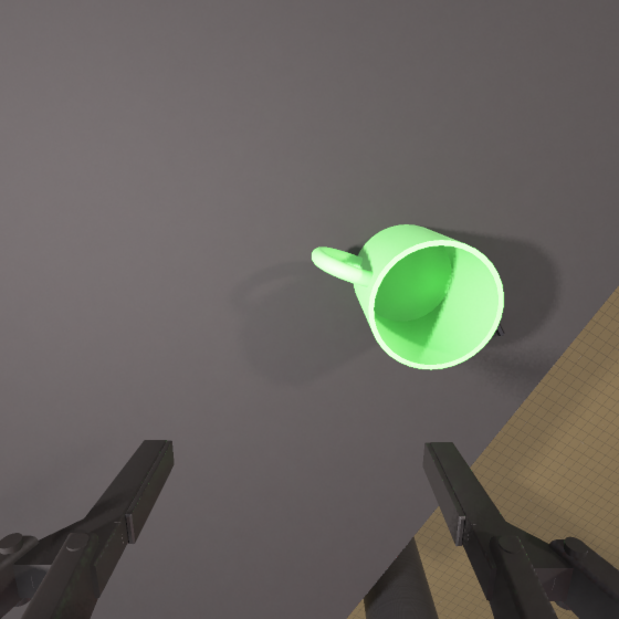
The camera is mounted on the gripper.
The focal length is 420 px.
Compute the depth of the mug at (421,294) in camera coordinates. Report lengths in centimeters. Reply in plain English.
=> In camera coordinates, the mug at (421,294) has a depth of 32.9 cm.
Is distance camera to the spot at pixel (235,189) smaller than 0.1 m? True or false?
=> false
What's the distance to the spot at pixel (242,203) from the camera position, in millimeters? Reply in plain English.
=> Looking through the camera, the spot at pixel (242,203) is about 313 mm away.
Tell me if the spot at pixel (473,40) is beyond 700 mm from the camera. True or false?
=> false
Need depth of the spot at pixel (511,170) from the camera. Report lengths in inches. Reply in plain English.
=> The camera is separated from the spot at pixel (511,170) by 12.1 in.
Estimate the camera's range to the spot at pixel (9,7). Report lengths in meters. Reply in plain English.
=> The spot at pixel (9,7) appears at a camera distance of 0.276 m.
